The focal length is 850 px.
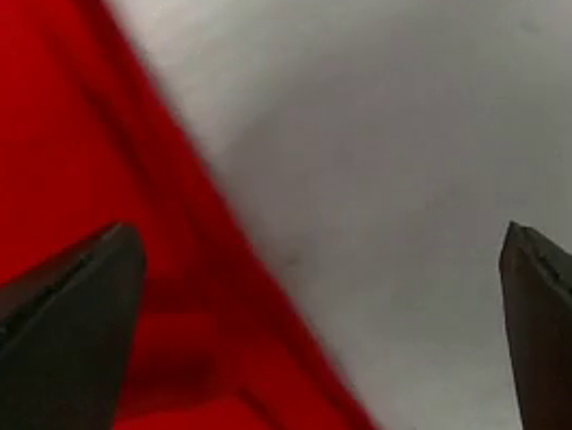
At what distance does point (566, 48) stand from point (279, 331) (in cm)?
9.2

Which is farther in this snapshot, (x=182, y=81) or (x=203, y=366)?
(x=203, y=366)

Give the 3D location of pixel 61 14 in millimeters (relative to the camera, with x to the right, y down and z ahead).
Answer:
(-45, -40, 170)

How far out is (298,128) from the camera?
0.601 feet

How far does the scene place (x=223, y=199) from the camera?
0.190 metres

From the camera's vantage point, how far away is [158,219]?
191 mm

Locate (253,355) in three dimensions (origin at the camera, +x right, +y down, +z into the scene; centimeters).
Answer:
(-0.7, 3.3, 20.2)

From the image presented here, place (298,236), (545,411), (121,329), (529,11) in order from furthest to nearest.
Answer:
(298,236) → (529,11) → (121,329) → (545,411)

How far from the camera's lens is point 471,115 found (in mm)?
182

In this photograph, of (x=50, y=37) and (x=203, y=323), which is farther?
(x=203, y=323)

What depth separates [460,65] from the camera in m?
0.177

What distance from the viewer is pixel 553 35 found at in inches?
6.84

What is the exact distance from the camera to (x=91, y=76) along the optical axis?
0.177m

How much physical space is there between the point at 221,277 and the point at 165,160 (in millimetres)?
31

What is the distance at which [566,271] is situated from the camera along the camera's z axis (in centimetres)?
11.6

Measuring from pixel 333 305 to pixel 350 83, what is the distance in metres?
0.055

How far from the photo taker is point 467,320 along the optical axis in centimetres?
20.4

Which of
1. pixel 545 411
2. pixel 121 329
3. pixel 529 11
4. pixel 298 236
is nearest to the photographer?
pixel 545 411

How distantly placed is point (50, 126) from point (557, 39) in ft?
0.358

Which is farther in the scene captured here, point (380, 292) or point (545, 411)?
point (380, 292)

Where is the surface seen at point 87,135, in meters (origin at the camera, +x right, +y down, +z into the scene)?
(-0.042, -0.017, 0.182)

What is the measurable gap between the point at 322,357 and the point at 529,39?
9.0cm

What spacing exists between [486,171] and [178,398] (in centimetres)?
9.1
